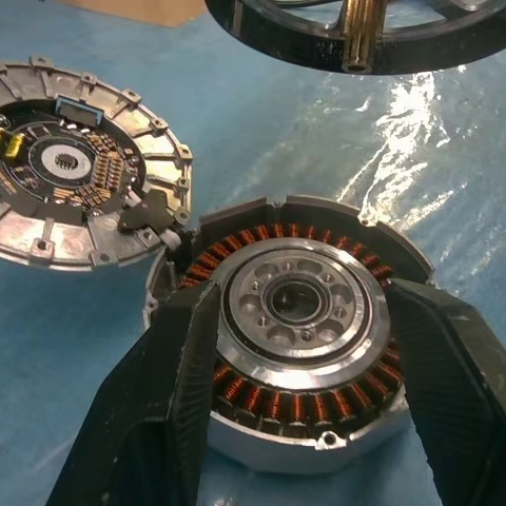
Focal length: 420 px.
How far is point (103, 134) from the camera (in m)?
0.16
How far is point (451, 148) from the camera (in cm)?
26.0
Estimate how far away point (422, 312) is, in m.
0.09
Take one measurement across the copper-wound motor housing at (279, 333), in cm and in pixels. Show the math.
Physical size ≈ 9.5 cm
Edge pixels: (258, 470), (302, 196)
Size in pixels = √((302 - 258)² + (470 - 196)²) = 278 px
